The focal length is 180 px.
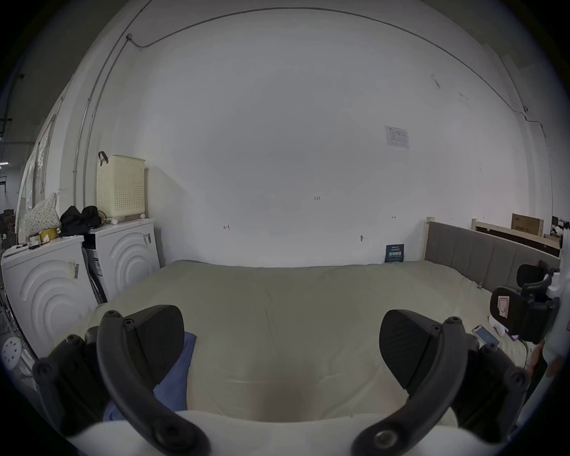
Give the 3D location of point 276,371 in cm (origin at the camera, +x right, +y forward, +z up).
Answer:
(-2.3, 37.1, -38.8)

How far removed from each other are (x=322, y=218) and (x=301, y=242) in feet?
0.720

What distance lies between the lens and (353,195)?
3.787 ft

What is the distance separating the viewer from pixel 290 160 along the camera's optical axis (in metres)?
1.129

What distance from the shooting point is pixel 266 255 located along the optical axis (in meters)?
1.229

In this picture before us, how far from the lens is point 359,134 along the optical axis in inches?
42.61

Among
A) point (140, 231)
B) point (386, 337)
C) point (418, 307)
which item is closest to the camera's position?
point (386, 337)

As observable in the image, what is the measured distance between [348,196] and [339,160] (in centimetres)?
25.8

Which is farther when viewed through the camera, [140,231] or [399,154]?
[399,154]

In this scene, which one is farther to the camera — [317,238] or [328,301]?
[317,238]

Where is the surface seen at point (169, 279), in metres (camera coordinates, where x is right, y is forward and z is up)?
(-0.686, 0.863, -0.310)

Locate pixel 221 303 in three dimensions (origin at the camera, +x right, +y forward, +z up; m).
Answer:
(-0.278, 0.692, -0.334)

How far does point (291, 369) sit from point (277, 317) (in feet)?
0.815

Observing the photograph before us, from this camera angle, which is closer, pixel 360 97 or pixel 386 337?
pixel 386 337

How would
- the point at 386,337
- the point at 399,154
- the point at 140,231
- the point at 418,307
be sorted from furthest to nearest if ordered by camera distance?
the point at 399,154, the point at 140,231, the point at 418,307, the point at 386,337

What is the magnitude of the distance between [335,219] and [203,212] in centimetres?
95.7

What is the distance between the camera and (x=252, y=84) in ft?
3.378

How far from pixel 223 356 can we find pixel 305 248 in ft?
2.963

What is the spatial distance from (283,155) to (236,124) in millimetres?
423

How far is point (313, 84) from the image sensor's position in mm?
1023

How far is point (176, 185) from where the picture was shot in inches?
46.16

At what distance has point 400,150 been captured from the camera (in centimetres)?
108.5

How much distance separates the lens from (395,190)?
44.75 inches
